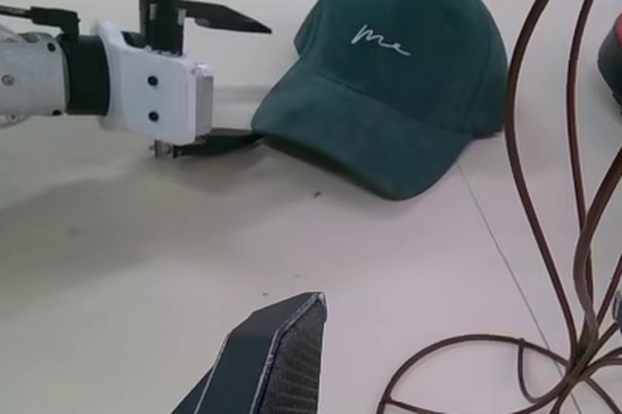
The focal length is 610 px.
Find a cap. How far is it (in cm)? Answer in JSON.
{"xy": [396, 81], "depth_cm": 45.5}
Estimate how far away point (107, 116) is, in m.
0.342
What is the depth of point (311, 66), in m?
0.461
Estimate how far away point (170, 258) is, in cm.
36.8
